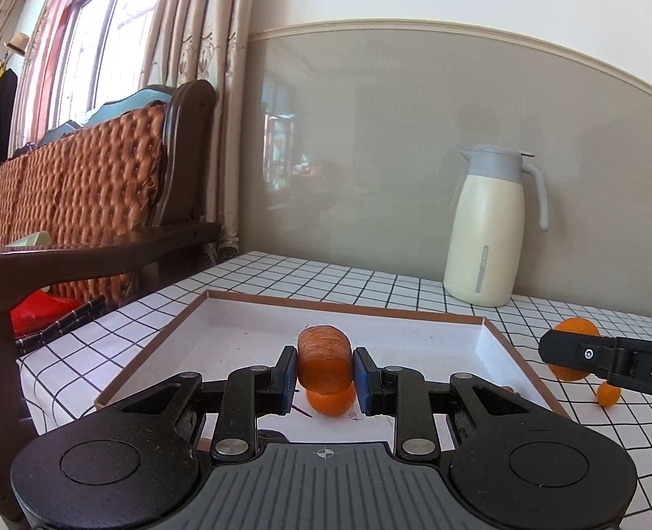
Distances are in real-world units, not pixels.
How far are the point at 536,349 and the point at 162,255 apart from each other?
0.621 meters

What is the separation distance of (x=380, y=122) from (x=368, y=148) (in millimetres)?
64

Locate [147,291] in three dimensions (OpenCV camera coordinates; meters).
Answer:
(-0.362, 0.051, 0.574)

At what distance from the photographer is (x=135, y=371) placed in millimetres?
202

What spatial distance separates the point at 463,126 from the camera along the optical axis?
1.838 ft

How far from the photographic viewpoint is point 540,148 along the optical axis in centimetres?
51.3

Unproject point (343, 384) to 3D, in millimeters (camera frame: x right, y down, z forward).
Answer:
(8, 52, 132)

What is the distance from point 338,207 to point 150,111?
1.617 ft

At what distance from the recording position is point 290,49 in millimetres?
627

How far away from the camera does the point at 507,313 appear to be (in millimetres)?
469

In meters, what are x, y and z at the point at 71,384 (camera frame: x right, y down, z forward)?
(-0.239, 0.109, 0.211)

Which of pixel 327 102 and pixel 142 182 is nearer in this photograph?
pixel 142 182

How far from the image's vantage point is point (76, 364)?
24.1cm

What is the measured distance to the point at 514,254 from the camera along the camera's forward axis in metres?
0.475

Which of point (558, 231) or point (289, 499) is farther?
point (558, 231)

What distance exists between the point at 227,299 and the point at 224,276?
205mm

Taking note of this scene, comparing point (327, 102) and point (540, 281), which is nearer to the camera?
point (540, 281)

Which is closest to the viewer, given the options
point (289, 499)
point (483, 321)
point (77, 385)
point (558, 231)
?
point (289, 499)

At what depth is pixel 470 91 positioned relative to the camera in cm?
53.6

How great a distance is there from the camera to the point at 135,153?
0.588 meters

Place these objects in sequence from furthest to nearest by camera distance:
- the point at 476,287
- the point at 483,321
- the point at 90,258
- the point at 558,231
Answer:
the point at 558,231, the point at 476,287, the point at 90,258, the point at 483,321

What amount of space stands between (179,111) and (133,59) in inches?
32.14

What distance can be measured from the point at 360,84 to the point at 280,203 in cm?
32.7
